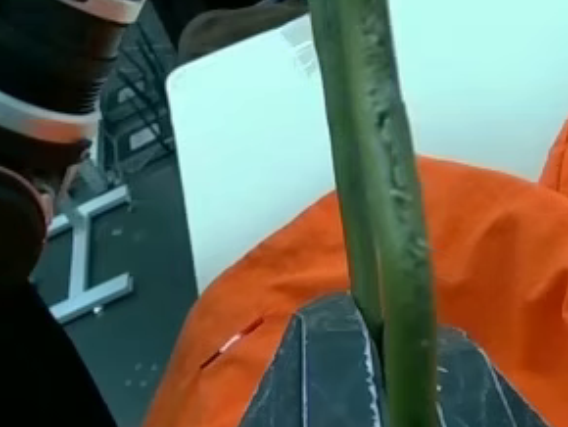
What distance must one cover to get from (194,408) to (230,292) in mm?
65

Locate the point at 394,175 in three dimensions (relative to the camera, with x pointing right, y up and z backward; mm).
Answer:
(10, 3, -66)

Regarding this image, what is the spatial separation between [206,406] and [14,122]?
13.9 centimetres

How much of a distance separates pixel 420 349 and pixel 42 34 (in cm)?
25.9

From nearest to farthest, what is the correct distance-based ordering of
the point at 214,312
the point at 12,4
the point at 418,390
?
the point at 418,390 → the point at 12,4 → the point at 214,312

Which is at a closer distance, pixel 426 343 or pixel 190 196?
pixel 426 343

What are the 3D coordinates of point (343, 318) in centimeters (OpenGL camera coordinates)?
(0.6, -1.1, -7.9)

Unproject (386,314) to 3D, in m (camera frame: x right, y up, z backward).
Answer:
(0.009, -0.009, -0.066)

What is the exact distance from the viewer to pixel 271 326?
0.343 m

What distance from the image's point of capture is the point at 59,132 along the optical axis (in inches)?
12.21

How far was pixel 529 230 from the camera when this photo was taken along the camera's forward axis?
0.948ft

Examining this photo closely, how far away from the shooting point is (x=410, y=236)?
0.065m

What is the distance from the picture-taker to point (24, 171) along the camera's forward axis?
0.313 meters

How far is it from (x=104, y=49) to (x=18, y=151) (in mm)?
52

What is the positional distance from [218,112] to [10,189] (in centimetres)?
28.3

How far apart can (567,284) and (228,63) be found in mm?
420

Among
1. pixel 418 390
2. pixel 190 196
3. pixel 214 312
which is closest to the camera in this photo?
pixel 418 390

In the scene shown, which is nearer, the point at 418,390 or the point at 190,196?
the point at 418,390

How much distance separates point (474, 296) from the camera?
0.970ft

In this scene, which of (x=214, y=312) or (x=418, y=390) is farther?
(x=214, y=312)

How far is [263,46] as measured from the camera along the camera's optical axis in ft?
2.068

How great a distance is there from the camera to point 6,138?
0.996ft

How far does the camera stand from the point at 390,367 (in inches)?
2.58
